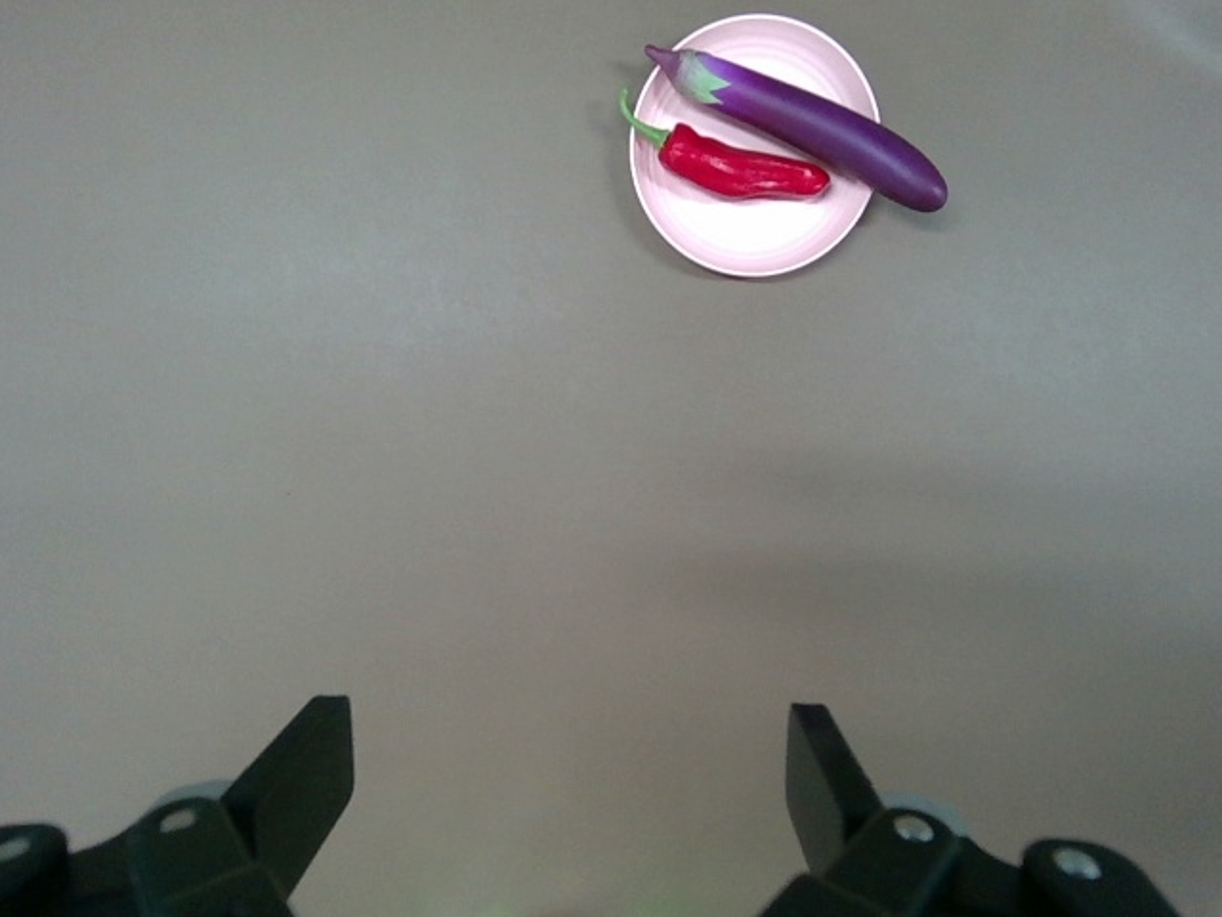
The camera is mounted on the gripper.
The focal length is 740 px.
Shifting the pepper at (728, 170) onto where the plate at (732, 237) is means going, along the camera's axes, 0.009 meters to the right, 0.040 meters down and 0.038 meters forward.
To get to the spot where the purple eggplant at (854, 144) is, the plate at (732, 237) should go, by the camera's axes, 0.083 meters to the right, 0.053 meters up and 0.057 meters back.
